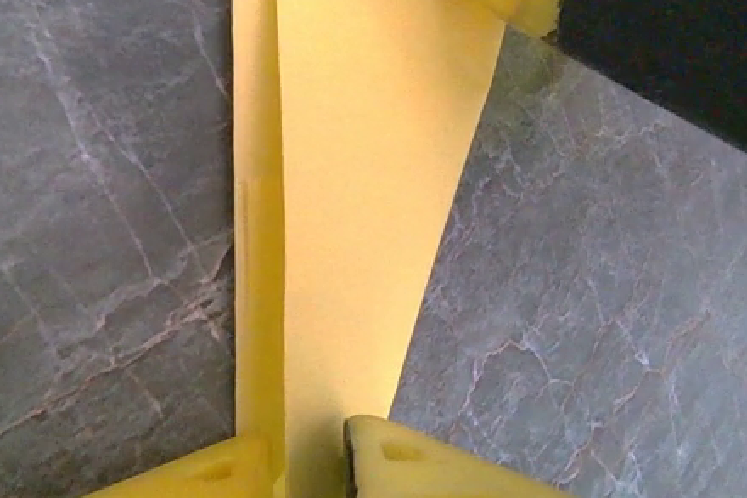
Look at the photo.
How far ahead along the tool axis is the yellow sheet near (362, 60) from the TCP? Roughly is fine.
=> Still 0.03 m.
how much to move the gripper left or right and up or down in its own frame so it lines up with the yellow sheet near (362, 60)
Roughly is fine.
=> It's 0.01 m right and 0.05 m up.
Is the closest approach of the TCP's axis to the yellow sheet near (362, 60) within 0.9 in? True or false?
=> false
